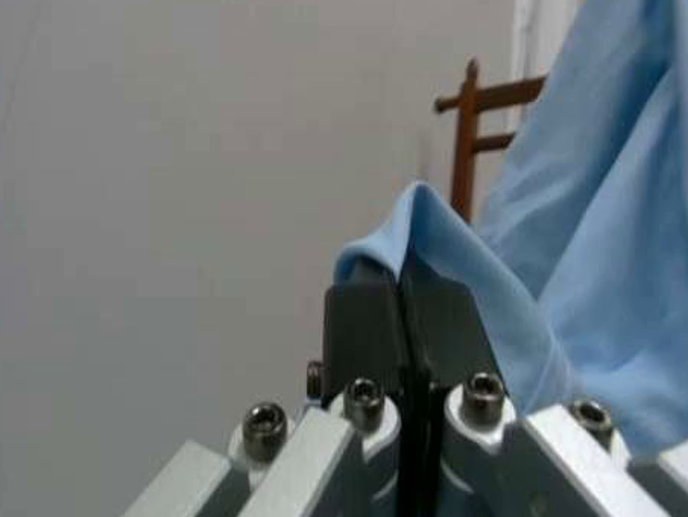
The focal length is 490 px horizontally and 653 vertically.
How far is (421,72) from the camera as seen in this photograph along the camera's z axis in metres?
1.127

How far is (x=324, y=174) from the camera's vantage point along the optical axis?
34.91 inches

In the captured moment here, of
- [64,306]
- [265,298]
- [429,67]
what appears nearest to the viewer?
[64,306]

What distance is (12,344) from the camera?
0.520 metres

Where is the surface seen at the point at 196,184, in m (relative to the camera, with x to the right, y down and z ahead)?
(-0.208, -0.077, 0.694)

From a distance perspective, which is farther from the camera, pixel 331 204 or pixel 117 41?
pixel 331 204

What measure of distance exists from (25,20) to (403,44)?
29.07 inches

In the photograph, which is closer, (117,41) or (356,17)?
(117,41)

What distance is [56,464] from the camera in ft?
1.791

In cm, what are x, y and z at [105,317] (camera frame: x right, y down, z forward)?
(-29.0, 5.4, 59.3)

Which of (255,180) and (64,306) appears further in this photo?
(255,180)

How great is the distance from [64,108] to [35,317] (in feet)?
0.600

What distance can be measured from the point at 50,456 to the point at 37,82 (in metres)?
0.315

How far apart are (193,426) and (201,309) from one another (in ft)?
0.397

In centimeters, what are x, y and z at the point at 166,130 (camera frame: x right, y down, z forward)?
(-24.0, -13.0, 66.5)

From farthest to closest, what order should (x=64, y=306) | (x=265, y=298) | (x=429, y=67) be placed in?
1. (x=429, y=67)
2. (x=265, y=298)
3. (x=64, y=306)

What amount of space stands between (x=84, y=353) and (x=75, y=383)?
2.8 centimetres

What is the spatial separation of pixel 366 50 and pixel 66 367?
27.33 inches

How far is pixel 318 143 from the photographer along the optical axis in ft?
2.881

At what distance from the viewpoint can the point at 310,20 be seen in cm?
88.0

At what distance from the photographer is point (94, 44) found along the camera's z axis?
0.601 metres

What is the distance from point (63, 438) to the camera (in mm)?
551

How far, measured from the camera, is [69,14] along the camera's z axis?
0.580 meters
